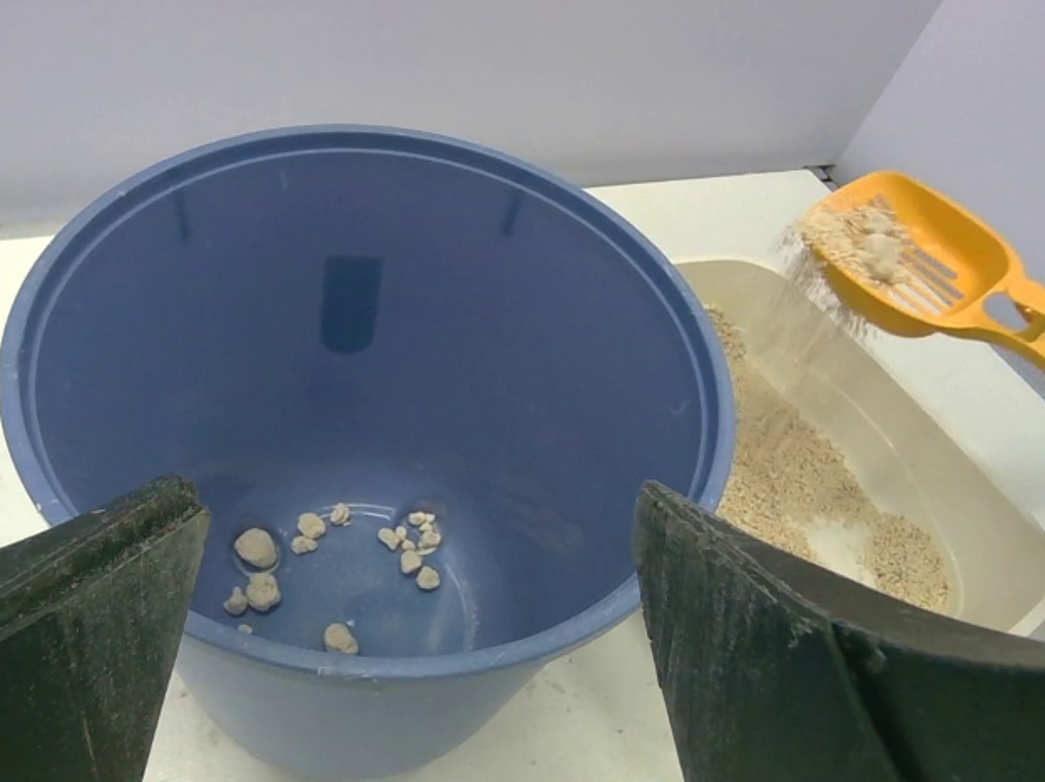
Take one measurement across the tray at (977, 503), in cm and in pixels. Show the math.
Actual size ~ 33.3 cm
Opposite edges: (753, 263), (1036, 625)
Size in pixels = sqrt((1036 - 753)**2 + (625 - 263)**2) = 459 px
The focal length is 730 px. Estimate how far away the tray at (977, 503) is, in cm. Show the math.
Distance = focal length * actual size / size in pixels = 730 * 33.3 / 459 = 53.0 cm
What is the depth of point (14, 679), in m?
0.085
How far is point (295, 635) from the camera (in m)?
0.444
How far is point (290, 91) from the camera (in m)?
0.646
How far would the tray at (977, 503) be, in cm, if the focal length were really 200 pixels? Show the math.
Distance = focal length * actual size / size in pixels = 200 * 33.3 / 459 = 14.5 cm
